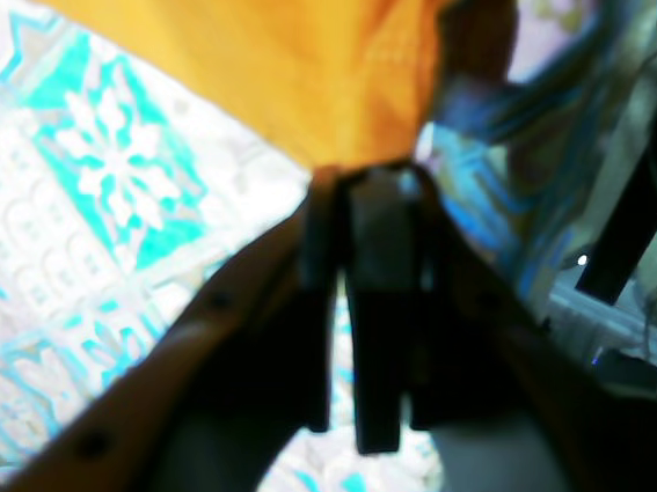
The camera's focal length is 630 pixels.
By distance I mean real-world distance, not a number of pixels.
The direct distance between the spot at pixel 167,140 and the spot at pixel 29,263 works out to 5.9 in.
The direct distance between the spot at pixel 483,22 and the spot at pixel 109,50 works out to 5.6 in.
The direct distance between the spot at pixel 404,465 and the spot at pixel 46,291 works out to 8.4 in.
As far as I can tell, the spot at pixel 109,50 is 9.1 in from the camera.
